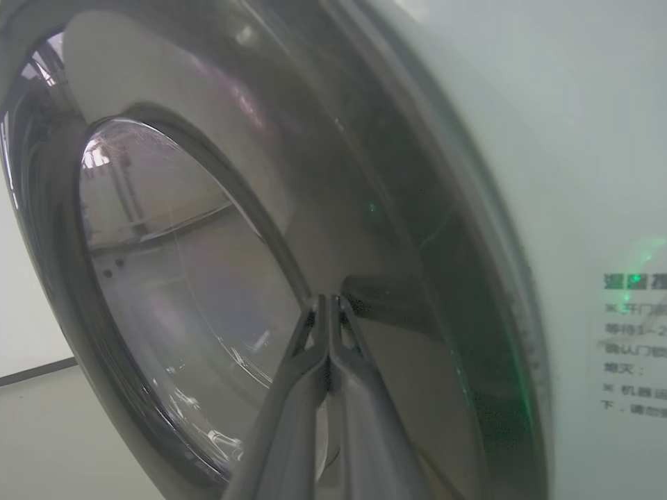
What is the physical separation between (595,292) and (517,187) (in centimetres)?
3.8

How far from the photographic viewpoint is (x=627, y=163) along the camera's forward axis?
0.290 feet

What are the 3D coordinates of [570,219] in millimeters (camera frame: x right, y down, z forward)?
(66, -8, 99)

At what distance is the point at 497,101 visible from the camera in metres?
0.10

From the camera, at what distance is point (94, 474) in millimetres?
773

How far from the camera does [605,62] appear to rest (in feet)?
0.28

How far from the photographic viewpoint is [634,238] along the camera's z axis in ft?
0.30

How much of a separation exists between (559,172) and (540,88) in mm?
23

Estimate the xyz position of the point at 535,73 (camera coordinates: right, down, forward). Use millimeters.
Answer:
(52, -46, 94)

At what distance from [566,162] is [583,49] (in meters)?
0.03

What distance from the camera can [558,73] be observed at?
91mm

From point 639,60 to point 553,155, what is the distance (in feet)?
0.09

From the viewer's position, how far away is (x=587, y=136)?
0.300ft

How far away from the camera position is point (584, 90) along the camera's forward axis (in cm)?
8.9

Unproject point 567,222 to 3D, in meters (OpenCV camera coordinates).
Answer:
(0.066, -0.008, 0.099)

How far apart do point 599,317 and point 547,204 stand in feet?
0.12

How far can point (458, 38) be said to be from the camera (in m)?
0.10
